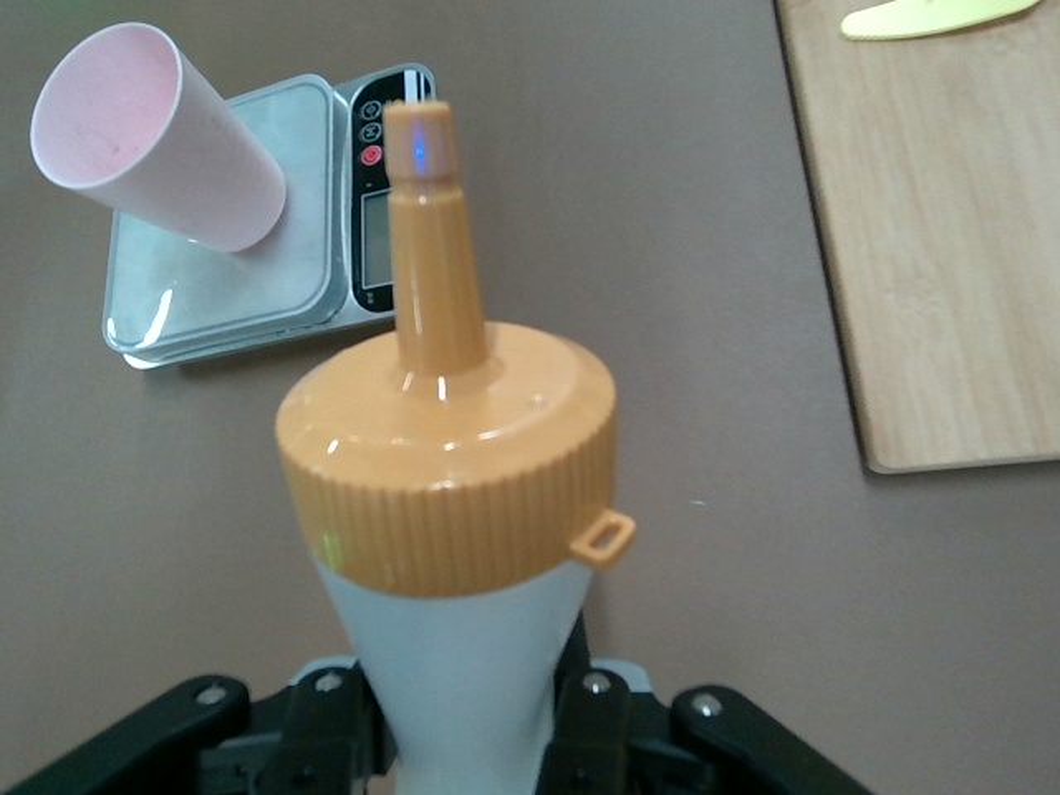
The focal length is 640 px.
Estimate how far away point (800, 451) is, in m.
0.27
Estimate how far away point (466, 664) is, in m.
0.09
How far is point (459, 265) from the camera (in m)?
0.08
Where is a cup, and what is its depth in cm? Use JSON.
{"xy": [134, 133], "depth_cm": 29.4}
